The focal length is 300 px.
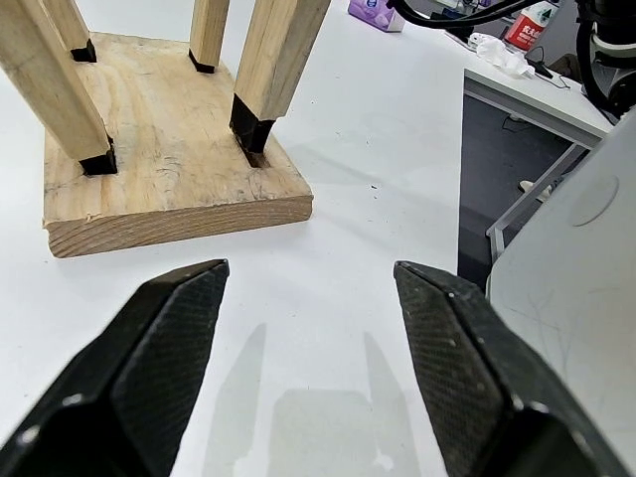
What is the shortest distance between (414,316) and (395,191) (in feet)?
0.659

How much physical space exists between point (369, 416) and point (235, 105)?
19.2 centimetres

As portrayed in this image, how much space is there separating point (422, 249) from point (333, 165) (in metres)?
0.109

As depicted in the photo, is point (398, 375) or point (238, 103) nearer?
point (398, 375)

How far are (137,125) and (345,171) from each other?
158 mm

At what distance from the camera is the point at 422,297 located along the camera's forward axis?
79 mm

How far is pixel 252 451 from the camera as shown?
0.117 meters

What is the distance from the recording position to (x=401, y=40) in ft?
2.331

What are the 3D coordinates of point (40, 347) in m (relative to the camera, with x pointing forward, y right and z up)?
(0.118, -0.110, -0.037)

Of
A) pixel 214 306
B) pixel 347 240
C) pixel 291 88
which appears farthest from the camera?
pixel 347 240

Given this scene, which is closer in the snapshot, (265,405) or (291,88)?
(265,405)

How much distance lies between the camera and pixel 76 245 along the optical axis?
0.473ft

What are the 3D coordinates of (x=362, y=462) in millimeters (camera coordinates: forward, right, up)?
(126, 18, -87)

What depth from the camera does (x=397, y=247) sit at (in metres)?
0.220

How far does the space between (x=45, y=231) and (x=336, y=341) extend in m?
0.157

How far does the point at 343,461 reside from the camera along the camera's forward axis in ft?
0.408

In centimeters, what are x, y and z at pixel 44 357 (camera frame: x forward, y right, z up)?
(11.7, -10.7, -4.0)

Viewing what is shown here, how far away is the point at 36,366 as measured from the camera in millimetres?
114

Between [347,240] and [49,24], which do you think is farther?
[347,240]

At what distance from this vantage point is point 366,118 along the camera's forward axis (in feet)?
1.150

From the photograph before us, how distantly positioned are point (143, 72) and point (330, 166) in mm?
165

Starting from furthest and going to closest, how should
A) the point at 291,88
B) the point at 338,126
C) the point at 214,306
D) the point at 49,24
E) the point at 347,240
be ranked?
the point at 338,126 > the point at 347,240 > the point at 291,88 > the point at 49,24 > the point at 214,306

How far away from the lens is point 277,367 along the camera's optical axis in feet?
0.463
